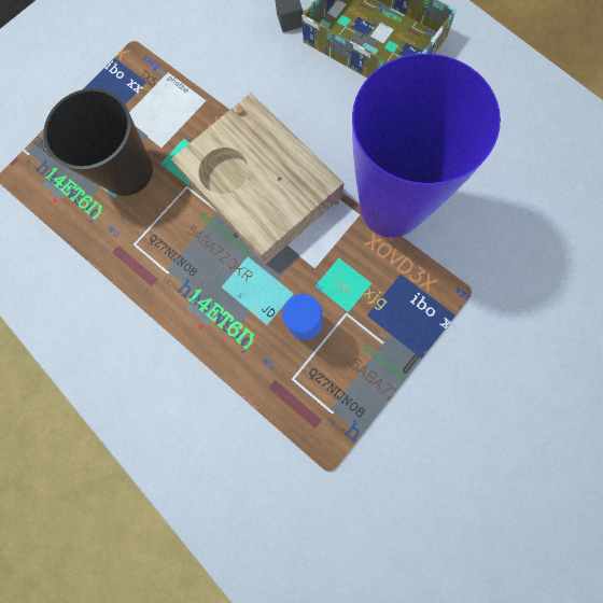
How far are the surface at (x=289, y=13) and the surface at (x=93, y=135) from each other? 24.7 centimetres
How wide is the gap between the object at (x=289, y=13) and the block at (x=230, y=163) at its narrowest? 10.3 centimetres
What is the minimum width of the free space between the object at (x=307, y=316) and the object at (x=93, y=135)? 20.0 centimetres
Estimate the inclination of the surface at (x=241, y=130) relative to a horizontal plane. 0 deg
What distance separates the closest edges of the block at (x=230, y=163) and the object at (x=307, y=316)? 5.6 centimetres
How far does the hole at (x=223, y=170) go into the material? 1.6 centimetres
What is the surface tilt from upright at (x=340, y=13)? 90 deg
